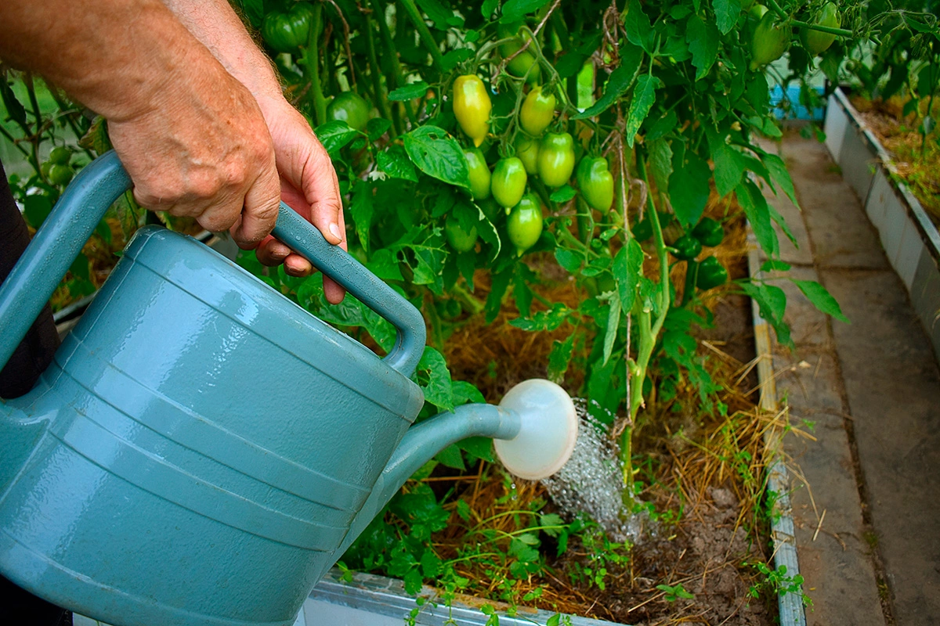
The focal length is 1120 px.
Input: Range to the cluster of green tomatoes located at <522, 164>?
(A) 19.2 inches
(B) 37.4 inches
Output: B
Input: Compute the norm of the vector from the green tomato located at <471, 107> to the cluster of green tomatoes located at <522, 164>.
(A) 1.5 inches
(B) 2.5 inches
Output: B
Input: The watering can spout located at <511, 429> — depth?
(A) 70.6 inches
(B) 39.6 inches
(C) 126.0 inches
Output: B
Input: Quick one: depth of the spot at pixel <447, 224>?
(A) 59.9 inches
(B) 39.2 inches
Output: B
